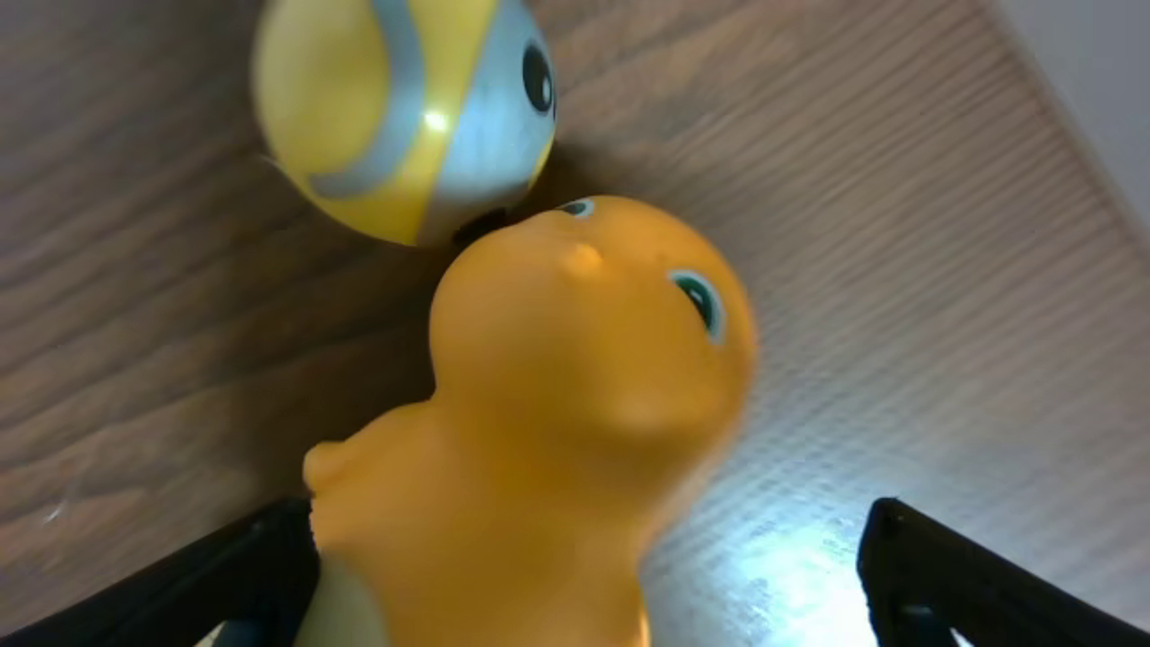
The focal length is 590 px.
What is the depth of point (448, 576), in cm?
9.2
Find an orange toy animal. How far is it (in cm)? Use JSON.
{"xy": [500, 495], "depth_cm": 9.6}
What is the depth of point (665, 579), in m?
0.152
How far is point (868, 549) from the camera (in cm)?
9.0
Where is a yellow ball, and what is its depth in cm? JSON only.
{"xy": [405, 83], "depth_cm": 9.4}
